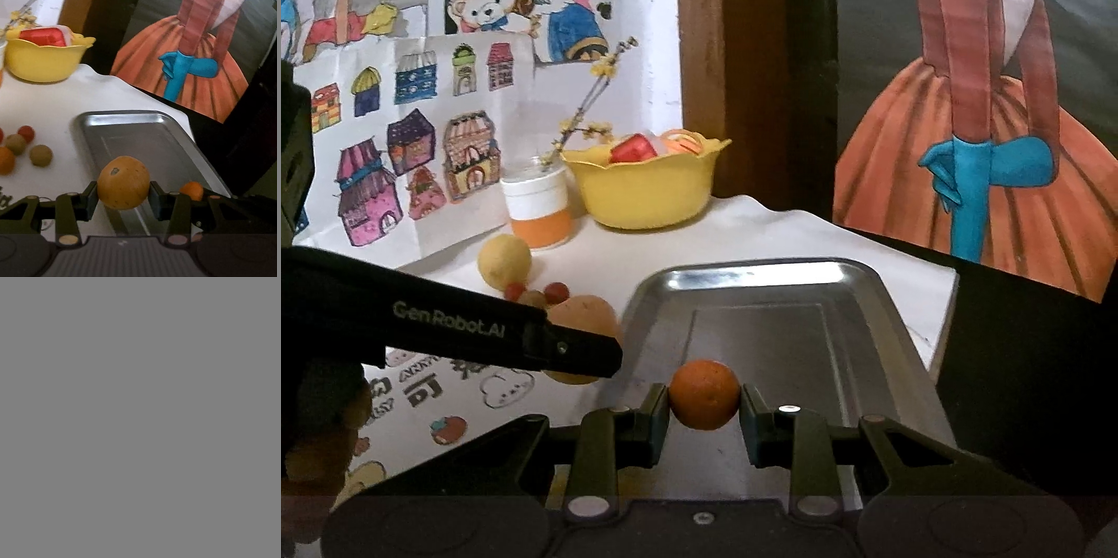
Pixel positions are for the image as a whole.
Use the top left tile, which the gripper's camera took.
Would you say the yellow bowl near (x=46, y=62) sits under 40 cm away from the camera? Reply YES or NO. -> YES
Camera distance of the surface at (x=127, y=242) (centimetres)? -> 5.7
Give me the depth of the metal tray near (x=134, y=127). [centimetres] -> 33.3
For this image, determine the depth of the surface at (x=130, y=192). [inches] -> 5.1
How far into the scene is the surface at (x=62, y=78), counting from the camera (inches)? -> 13.9
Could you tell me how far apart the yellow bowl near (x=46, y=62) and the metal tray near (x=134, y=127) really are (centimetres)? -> 20.2
